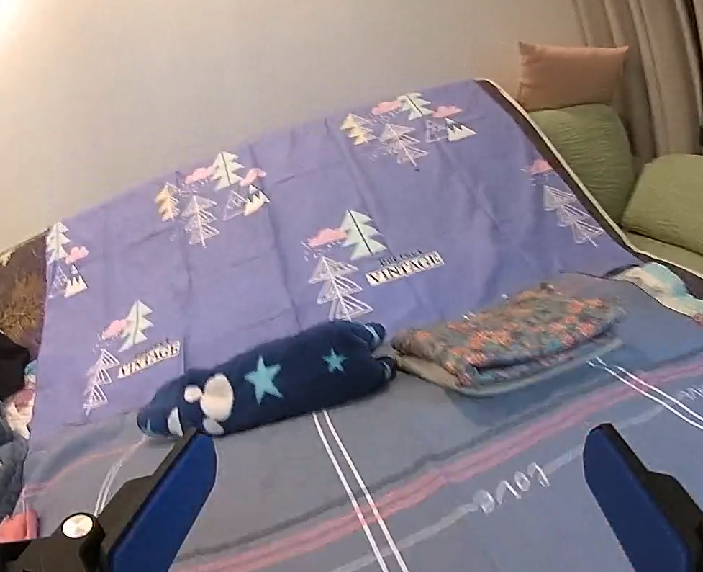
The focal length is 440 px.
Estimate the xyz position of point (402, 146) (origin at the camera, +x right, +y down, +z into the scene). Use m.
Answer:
(0.136, -0.389, 1.191)

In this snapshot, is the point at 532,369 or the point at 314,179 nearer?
the point at 532,369

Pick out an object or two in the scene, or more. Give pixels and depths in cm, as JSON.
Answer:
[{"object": "navy roll", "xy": [266, 387], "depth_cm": 54.2}]

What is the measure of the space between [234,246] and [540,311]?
778mm

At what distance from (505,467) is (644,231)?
3.396ft

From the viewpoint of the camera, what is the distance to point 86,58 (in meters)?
1.184

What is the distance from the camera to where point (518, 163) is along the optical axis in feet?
3.621

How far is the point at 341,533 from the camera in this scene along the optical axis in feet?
1.029

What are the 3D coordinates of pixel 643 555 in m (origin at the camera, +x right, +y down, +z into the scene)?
(0.057, 0.054, 0.062)

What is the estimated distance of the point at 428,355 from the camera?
512mm

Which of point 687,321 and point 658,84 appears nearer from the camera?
point 687,321

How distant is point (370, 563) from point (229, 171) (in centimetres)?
115.6

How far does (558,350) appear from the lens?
1.426 ft

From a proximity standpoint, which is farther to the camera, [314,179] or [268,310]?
[314,179]

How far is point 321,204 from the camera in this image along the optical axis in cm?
110.6

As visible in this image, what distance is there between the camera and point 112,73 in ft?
3.975

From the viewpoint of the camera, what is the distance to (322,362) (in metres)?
0.533

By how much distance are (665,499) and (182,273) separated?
112.3 centimetres
